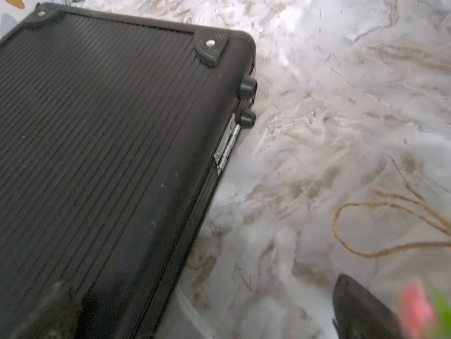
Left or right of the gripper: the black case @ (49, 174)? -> left
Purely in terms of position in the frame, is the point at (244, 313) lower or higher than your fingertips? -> lower
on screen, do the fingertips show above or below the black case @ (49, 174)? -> below
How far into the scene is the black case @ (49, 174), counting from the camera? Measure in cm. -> 13.4
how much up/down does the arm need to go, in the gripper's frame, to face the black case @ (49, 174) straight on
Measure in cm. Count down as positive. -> -1.4
